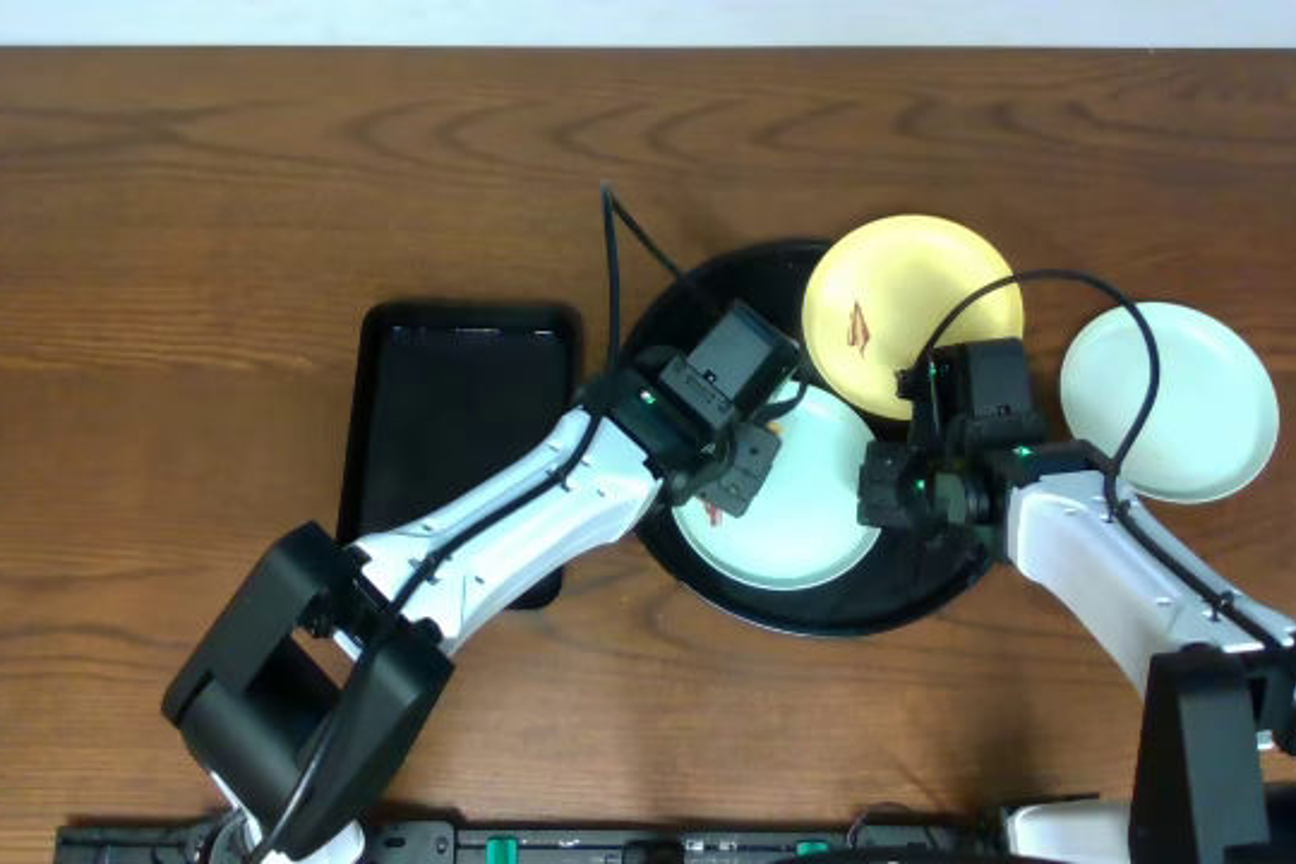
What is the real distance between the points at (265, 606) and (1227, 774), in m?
0.395
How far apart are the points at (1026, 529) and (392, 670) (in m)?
0.372
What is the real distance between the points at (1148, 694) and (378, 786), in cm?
33.8
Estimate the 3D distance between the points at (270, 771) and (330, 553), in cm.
9.6
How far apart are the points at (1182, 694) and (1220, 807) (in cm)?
4.6
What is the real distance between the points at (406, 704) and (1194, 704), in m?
0.314
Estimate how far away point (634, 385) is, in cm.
62.1
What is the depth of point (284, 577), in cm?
45.4
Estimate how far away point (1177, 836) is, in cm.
45.2
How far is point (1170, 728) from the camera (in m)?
0.448
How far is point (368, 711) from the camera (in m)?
0.441
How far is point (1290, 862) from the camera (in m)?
0.435
